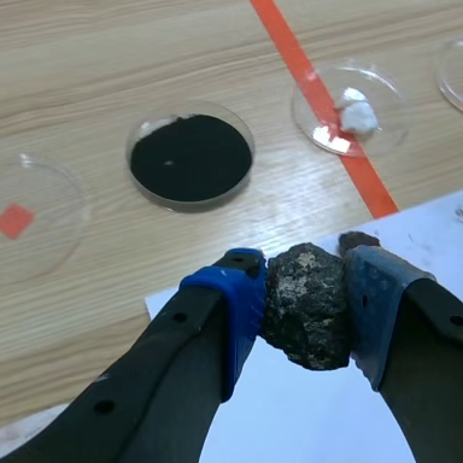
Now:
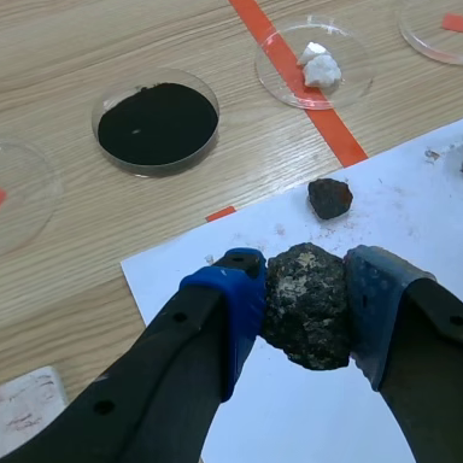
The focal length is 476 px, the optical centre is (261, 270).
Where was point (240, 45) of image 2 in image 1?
[278, 82]
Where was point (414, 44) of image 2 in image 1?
[450, 97]
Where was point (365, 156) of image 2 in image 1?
[396, 209]
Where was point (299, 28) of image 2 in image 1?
[338, 70]
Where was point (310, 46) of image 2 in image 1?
[348, 91]
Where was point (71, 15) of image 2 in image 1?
[111, 34]
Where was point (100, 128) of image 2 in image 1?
[133, 156]
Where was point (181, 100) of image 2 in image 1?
[216, 134]
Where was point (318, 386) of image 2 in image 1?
[337, 445]
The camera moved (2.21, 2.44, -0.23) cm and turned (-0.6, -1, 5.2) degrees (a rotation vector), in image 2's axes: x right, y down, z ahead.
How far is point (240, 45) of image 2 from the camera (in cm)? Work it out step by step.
Same point in image 1: (278, 82)
Lens distortion: small
Without the rotation = (278, 82) rotated by (0.6, 1, -5.2) degrees = (269, 75)
Disparity in y = 75 - 45 = 30 px
Pixels from centre = 75 - 270 = -195 px
Depth = (focal length * move down - pixels from centre * move ahead) / disparity = (476 * 2.44 - (-195) * (-0.23)) / 30 = (1161.44 - 44.85) / 30 = 1116.59 / 30 = 37.2 cm
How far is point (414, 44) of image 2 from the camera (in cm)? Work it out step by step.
Same point in image 1: (450, 97)
Lens distortion: small
Without the rotation = (450, 97) rotated by (0.6, 1, -5.2) degrees = (444, 73)
Disparity in x = 444 - 414 = 30 px
Pixels from centre = 444 - 261 = 183 px
Depth = (focal length * move right - pixels from centre * move ahead) / disparity = (476 * 2.21 - 183 * (-0.23)) / 30 = (1051.96 - (-42.09)) / 30 = 1094.05 / 30 = 36.5 cm
